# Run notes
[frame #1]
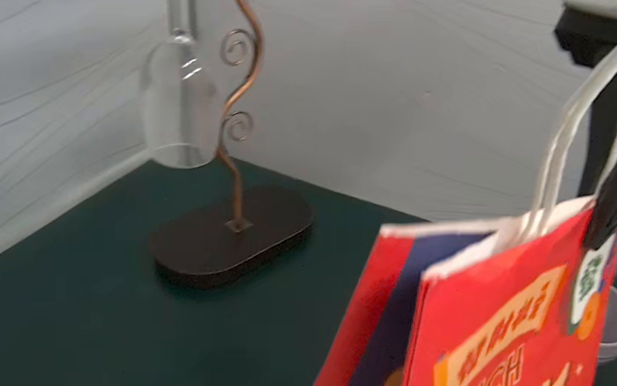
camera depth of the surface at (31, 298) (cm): 54.5
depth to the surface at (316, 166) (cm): 82.6
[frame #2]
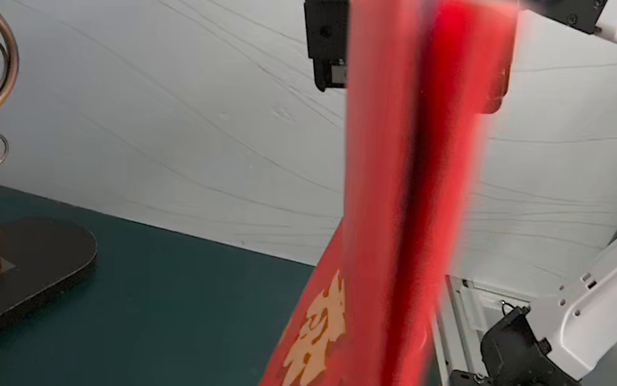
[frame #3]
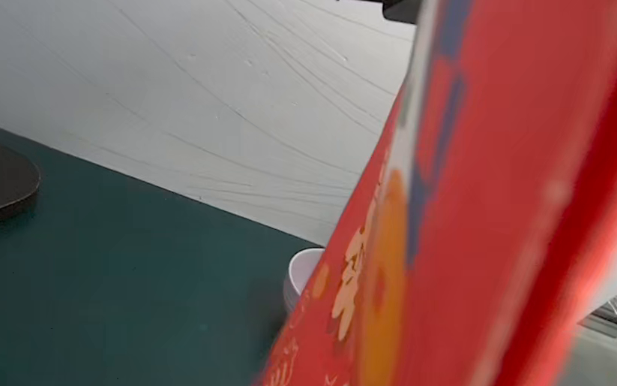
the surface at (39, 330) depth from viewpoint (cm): 44.5
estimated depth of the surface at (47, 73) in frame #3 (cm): 68.5
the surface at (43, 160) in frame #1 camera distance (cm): 65.6
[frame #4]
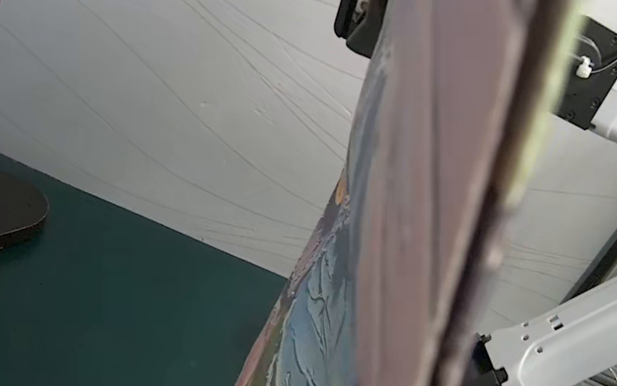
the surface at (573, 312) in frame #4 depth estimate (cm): 43.5
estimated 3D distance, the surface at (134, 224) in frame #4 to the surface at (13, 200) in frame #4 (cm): 13.2
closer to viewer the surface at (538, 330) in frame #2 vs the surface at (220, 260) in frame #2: surface at (538, 330) in frame #2
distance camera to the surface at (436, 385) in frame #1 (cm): 14.2
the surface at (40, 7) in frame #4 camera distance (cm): 67.9
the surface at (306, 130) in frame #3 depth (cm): 69.5
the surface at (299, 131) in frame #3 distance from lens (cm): 69.6
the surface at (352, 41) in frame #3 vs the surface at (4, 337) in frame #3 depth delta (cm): 21.7
